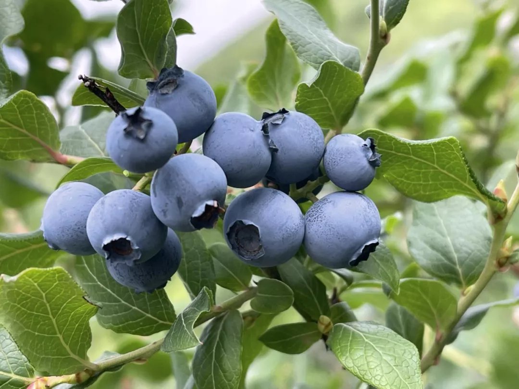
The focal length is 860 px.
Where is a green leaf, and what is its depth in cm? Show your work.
Pixel: (429, 169)
Opposite edges: (358, 135), (505, 204)
Size in the image = √((505 - 358)² + (204 - 135)²) = 162 px
Physical size ≈ 3.5 cm
Depth = focal length × physical size / size in the image = 860 × 3.5 / 162 = 18.6 cm
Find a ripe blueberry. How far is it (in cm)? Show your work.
Pixel: (264, 227)
Opposite edges: (228, 208), (300, 245)
Size in the image = √((300 - 228)² + (245 - 208)²) = 81 px
Physical size ≈ 1.5 cm
Depth = focal length × physical size / size in the image = 860 × 1.5 / 81 = 15.9 cm
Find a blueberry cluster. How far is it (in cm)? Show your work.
Pixel: (207, 188)
Opposite edges: (49, 199), (373, 177)
Size in the image = √((373 - 49)² + (199 - 177)²) = 325 px
Physical size ≈ 6.1 cm
Depth = focal length × physical size / size in the image = 860 × 6.1 / 325 = 16.1 cm
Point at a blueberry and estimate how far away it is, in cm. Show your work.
Pixel: (188, 193)
Opposite edges: (169, 227), (208, 157)
Size in the image = √((208 - 169)² + (227 - 157)²) = 80 px
Physical size ≈ 1.4 cm
Depth = focal length × physical size / size in the image = 860 × 1.4 / 80 = 15.1 cm
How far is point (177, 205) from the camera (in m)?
0.150
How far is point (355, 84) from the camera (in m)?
0.180
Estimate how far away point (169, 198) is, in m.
0.150
